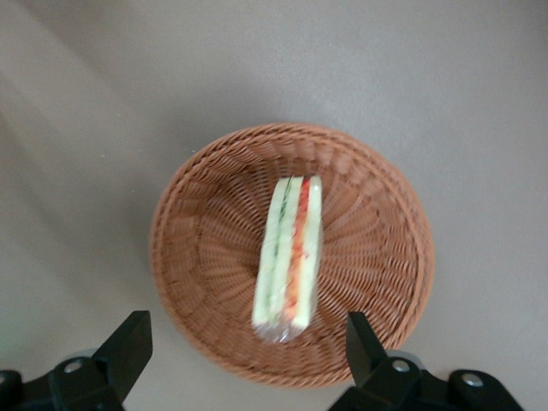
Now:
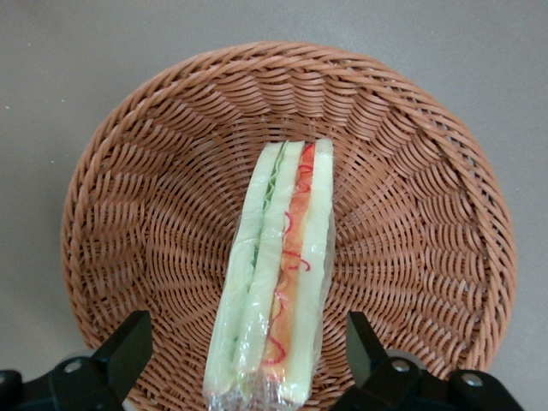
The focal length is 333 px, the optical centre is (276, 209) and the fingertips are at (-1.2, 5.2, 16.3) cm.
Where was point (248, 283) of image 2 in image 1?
[273, 266]
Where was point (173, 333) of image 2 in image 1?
[217, 305]
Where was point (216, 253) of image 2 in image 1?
[247, 248]
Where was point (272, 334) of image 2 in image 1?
[288, 293]
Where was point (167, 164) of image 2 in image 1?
[213, 192]
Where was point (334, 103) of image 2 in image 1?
[320, 154]
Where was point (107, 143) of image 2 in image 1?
[181, 183]
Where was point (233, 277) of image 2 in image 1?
[264, 263]
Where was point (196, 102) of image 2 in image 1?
[235, 156]
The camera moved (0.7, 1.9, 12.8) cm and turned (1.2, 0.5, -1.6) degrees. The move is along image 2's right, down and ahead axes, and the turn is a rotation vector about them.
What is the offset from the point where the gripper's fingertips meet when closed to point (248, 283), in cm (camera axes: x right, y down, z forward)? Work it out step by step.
Match in image 1: (273, 266)
Lens distortion: small
With the camera's turn undone = (273, 266) rotated by (-1.2, -0.5, 1.6) degrees = (268, 273)
Disparity in x = 268 - 248 = 20 px
Pixels from centre = 268 - 276 = -8 px
Depth = (focal length * move right - pixels from centre * move ahead) / disparity = (333 * 0.7 - (-8) * 12.8) / 20 = (233.1 - (-102.4)) / 20 = 335.5 / 20 = 16.8 cm
Right of the camera = (x - centre x) * depth / focal length = (248 - 276) * 16.8 / 333 = -1.4 cm
Down from the camera = (y - centre y) * depth / focal length = (283 - 209) * 16.8 / 333 = 3.7 cm
From the fingertips = (right, down, depth) - fingertips = (-1.4, 3.7, 16.8) - (-1.2, 5.2, 16.3) = (-0.2, -1.5, 0.5) cm
Would closing now pinch that exact spot? maybe
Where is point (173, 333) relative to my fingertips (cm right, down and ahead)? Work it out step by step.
Match in image 1: (217, 305)
Lens distortion: small
With the camera's turn undone = (217, 305) rotated by (-1.2, -0.5, 1.6) degrees = (211, 311)
Disparity in x = 211 - 173 = 38 px
Pixels from centre = 211 - 276 = -65 px
Depth = (focal length * move right - pixels from centre * move ahead) / disparity = (333 * 0.7 - (-65) * 12.8) / 38 = (233.1 - (-832)) / 38 = 1065.1 / 38 = 28.0 cm
Right of the camera = (x - centre x) * depth / focal length = (173 - 276) * 28.0 / 333 = -8.7 cm
Down from the camera = (y - centre y) * depth / focal length = (333 - 209) * 28.0 / 333 = 10.4 cm
From the fingertips = (right, down, depth) - fingertips = (-8.7, 10.4, 28.0) - (-1.2, 5.2, 16.3) = (-7.5, 5.2, 11.7) cm
Would closing now pinch that exact spot? no
